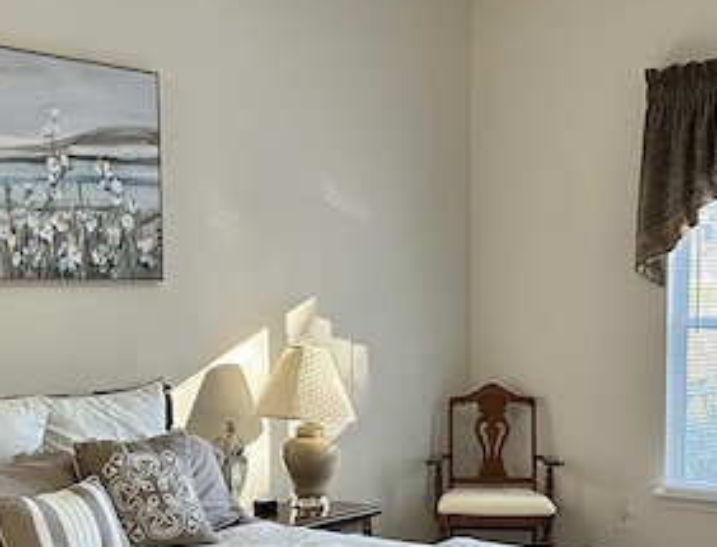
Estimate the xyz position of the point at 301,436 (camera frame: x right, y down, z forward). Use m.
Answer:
(-0.21, 0.60, 4.41)

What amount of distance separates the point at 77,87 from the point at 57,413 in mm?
1118

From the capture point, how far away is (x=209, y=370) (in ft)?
15.0

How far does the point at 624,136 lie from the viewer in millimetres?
5280

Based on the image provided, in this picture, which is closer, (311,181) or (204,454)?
(204,454)

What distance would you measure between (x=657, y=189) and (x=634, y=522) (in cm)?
150

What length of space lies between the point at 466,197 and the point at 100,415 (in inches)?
98.0

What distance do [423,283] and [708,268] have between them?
1301 millimetres

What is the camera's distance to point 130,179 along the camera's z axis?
4.28m

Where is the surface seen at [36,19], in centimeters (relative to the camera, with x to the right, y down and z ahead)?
(-106, -84, 403)

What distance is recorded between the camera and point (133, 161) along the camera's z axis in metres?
4.29

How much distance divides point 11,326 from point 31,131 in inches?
25.5

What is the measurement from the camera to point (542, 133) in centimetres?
557

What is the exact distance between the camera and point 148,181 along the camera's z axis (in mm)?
4338

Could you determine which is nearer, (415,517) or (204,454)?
(204,454)

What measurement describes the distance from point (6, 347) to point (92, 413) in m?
0.36

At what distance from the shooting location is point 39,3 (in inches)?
159

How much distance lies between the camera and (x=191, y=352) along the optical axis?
4511mm

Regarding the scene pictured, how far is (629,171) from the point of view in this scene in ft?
17.3

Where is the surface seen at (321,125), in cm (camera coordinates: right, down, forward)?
(-15, -62, 506)
